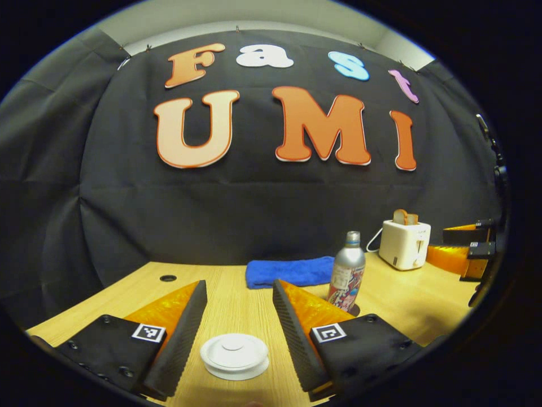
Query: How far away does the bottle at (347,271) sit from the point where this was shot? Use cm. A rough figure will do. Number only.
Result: 27
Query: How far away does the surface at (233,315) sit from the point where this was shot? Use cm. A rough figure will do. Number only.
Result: 31
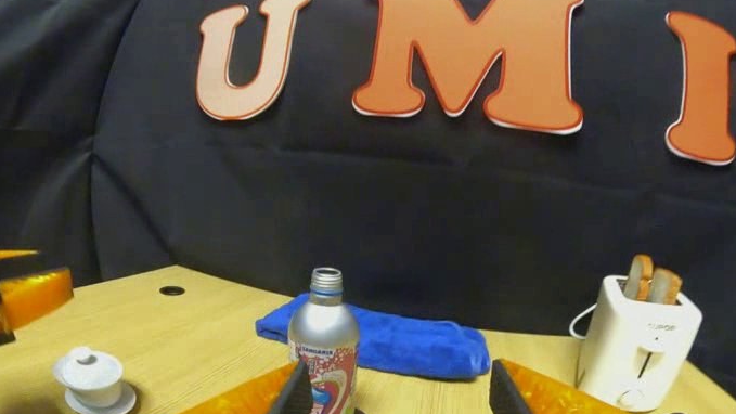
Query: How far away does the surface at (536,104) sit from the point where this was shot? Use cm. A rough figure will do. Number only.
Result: 42
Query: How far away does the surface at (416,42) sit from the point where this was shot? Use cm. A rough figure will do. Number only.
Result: 47
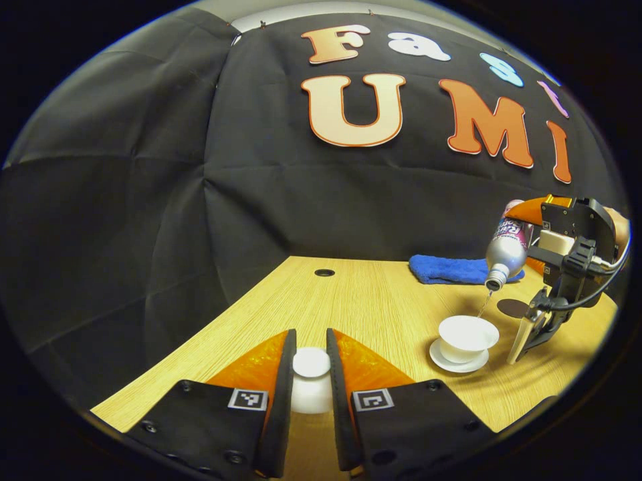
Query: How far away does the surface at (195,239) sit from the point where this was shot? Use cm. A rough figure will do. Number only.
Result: 56
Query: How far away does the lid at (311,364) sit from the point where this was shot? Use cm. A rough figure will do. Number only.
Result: 10
